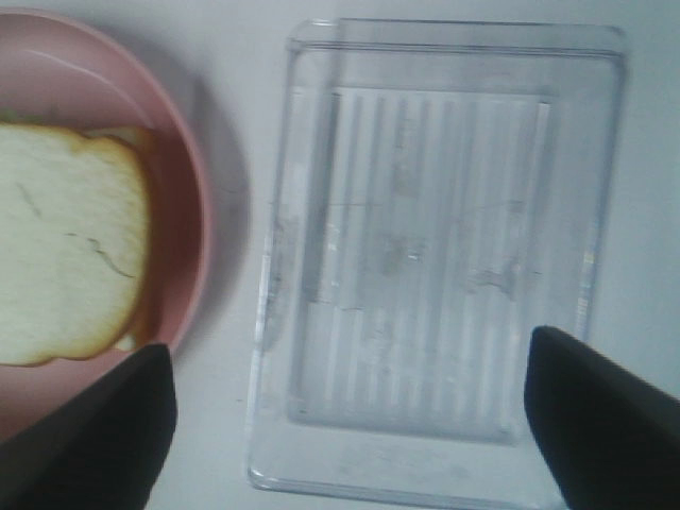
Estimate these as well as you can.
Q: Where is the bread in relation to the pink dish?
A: The bread is in the pink dish.
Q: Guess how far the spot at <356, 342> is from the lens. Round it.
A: 27cm
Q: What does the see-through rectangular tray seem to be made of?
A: Clear plastic
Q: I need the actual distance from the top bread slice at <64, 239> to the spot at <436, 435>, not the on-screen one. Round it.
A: 20cm
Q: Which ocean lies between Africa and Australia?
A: The Indian Ocean lies between Africa and Australia.
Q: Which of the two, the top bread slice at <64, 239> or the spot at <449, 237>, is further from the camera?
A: The spot at <449, 237>
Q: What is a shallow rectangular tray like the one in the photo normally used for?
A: It is normally used for holding, storing or organizing small items.
